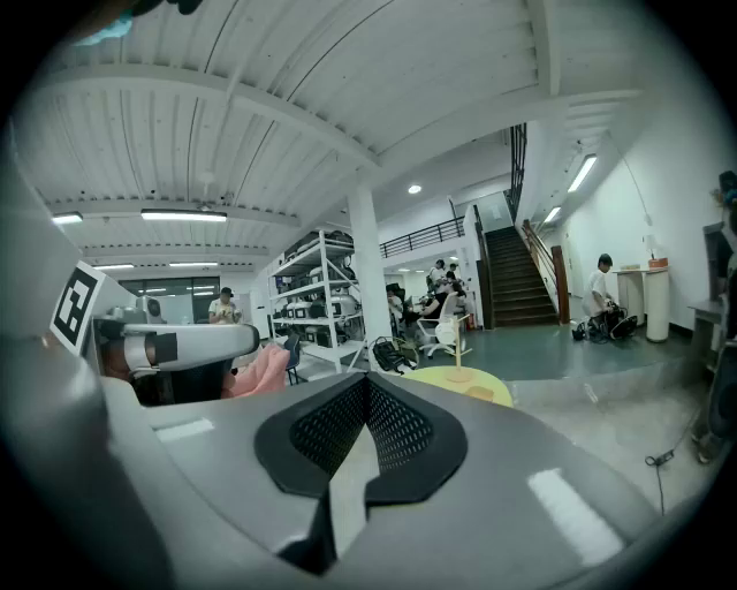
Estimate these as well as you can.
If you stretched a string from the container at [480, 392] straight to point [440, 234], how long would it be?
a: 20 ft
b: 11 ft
a

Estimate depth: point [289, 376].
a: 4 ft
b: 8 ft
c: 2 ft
b

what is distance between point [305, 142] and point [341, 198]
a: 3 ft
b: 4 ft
a

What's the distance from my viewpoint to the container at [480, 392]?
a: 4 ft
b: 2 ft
b

